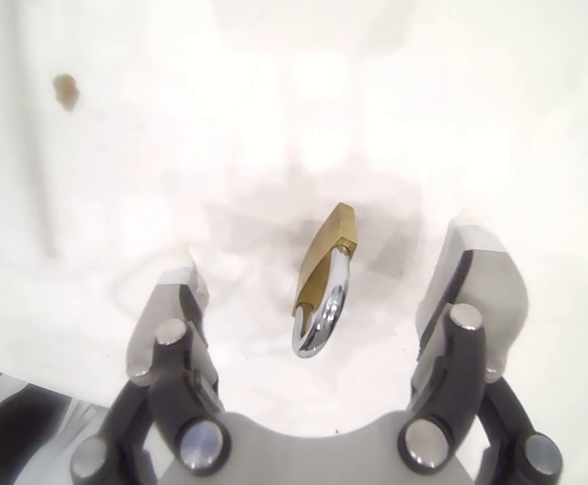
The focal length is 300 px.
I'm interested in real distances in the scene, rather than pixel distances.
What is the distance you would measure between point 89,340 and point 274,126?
19.3 cm

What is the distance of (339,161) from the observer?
125mm

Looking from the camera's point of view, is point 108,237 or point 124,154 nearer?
point 124,154

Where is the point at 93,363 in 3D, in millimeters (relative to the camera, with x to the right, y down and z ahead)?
(-143, 86, 221)

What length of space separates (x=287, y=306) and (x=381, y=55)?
12.8 cm

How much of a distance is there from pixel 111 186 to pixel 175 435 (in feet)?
0.404

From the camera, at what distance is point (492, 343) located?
7.2 cm

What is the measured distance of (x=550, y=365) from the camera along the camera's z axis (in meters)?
0.165

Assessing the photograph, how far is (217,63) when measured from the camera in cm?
11.3

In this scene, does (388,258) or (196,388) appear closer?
(196,388)

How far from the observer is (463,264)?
0.269 feet

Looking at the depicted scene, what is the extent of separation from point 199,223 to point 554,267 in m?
0.179

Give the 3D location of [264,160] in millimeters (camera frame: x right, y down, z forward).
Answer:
(-13, -35, 130)

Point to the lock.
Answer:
(325, 262)

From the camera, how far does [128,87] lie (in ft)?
0.403

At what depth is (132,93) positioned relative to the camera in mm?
124

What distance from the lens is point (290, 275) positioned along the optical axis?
158 millimetres

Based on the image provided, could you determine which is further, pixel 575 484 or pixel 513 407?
pixel 575 484
